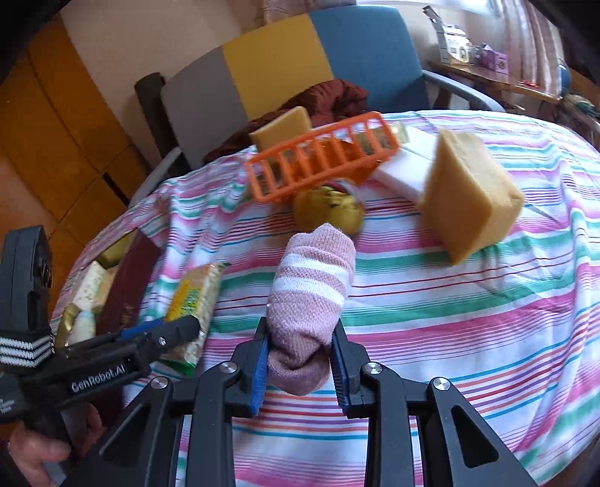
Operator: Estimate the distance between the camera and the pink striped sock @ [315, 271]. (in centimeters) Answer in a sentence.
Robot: The photo places the pink striped sock @ [315, 271] at a depth of 11.0 cm.
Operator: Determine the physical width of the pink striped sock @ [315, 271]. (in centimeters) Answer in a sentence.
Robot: Edge to edge, the pink striped sock @ [315, 271] spans 3.4 cm.
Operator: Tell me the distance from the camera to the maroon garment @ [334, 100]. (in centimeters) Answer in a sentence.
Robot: The z-distance from the camera to the maroon garment @ [334, 100] is 57.4 cm.
